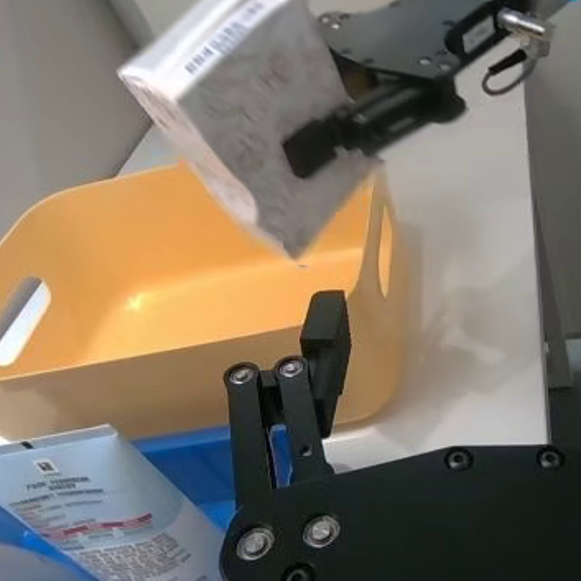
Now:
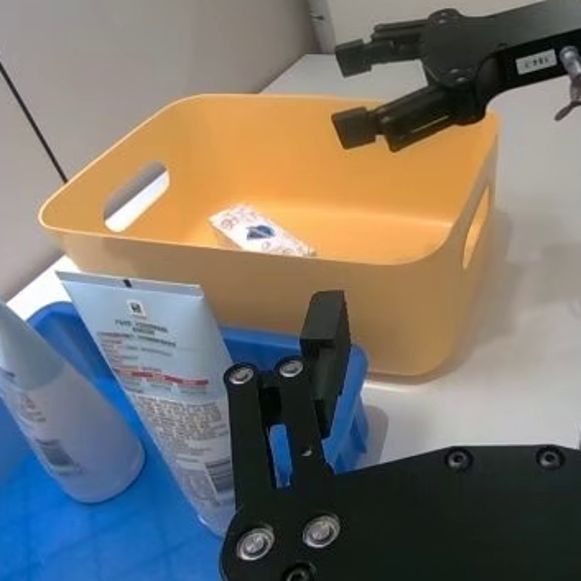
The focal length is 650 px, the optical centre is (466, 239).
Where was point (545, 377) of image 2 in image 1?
[496, 379]
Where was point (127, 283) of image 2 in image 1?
[27, 445]
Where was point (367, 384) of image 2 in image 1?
hidden
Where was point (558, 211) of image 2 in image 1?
[461, 208]
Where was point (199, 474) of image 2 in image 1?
out of view
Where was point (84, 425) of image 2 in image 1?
out of view
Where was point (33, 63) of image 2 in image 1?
out of view
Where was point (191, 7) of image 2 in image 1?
[17, 101]
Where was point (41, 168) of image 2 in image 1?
out of view
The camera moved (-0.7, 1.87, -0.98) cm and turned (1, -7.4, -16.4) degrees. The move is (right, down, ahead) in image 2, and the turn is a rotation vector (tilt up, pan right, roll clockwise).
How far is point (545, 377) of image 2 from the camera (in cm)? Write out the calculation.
In image 1: (496, 379)
Lens distortion: small
With the camera's turn undone = (496, 379) rotated by (-1, 7.4, 16.4) degrees = (537, 407)
Disparity in y = 407 - 377 = 30 px
Pixels from centre = 407 - 239 = 168 px
Depth = (focal length * move down - pixels from centre * move ahead) / disparity = (650 * 1.87 - 168 * (-0.98)) / 30 = (1215.5 - (-164.64)) / 30 = 1380.14 / 30 = 46.0 cm
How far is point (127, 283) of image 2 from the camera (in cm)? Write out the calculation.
In image 1: (27, 445)
Lens distortion: too large to triangulate
Estimated depth ~ 27.8 cm
